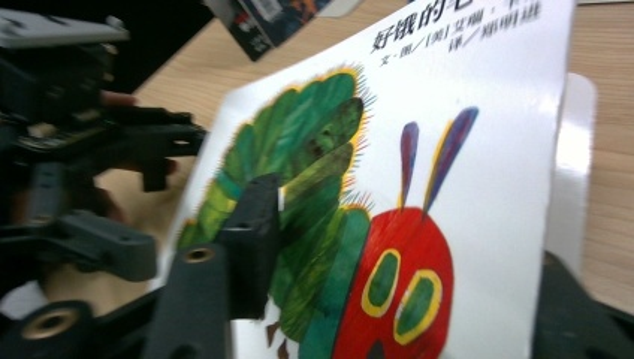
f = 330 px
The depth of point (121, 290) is 223 mm.
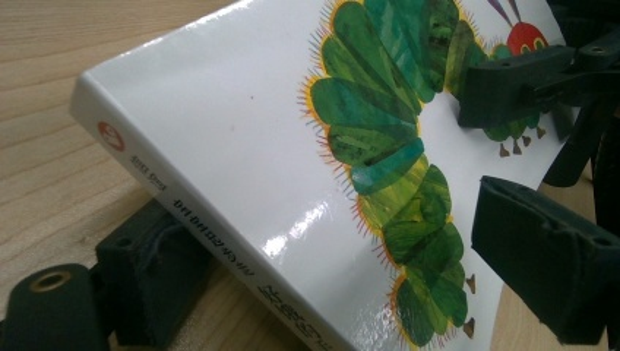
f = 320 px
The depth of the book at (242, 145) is 68 mm.
